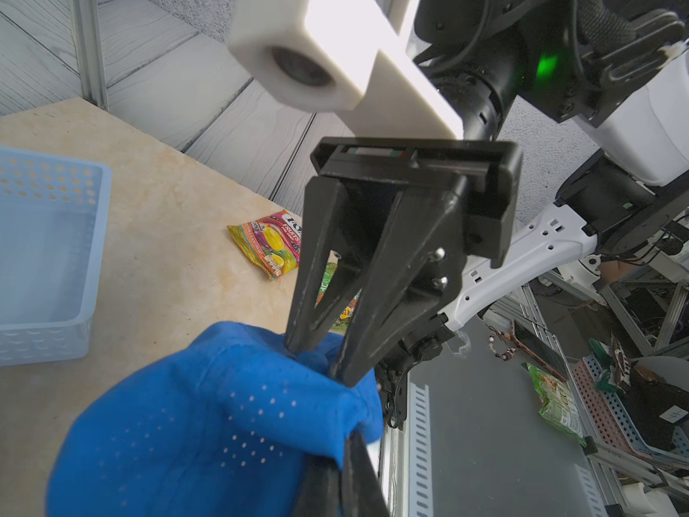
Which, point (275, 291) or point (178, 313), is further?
point (275, 291)

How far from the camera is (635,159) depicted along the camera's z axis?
0.991 ft

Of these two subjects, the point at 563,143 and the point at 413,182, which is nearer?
the point at 413,182

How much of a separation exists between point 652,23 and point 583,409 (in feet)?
2.581

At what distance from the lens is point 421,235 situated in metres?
0.113

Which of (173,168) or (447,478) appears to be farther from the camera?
(173,168)

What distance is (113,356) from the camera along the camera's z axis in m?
0.320

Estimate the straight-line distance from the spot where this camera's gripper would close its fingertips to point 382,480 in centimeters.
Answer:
35.8

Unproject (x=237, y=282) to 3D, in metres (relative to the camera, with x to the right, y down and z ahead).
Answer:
(-0.177, 0.040, 0.471)

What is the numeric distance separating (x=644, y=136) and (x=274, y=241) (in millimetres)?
482

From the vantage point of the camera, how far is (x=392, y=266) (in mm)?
115

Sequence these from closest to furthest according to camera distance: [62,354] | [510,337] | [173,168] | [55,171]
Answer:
[62,354] < [55,171] < [173,168] < [510,337]

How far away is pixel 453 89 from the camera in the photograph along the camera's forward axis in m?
0.153

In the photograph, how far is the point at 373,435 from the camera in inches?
3.85

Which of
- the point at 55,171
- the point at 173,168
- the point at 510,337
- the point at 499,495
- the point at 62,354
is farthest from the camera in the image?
the point at 510,337

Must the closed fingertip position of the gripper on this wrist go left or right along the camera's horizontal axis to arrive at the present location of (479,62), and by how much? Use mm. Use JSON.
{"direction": "right", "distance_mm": 75}

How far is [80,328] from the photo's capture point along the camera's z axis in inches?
10.46

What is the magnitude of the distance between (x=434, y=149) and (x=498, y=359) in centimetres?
65.5

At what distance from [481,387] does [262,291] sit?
17.80 inches

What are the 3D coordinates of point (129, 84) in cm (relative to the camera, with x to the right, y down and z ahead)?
(-44.7, -33.6, 59.7)

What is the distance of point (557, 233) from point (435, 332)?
0.605 ft

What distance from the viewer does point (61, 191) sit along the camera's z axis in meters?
0.388

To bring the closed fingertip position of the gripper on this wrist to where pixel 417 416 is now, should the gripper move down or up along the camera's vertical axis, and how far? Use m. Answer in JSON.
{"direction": "down", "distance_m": 0.181}

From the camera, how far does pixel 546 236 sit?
0.366 metres

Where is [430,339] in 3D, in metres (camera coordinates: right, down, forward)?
(0.120, 0.108, 0.409)

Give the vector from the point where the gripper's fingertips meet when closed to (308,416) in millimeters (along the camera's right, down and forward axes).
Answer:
(-5, -15, -15)

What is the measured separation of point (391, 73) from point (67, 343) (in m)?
0.369
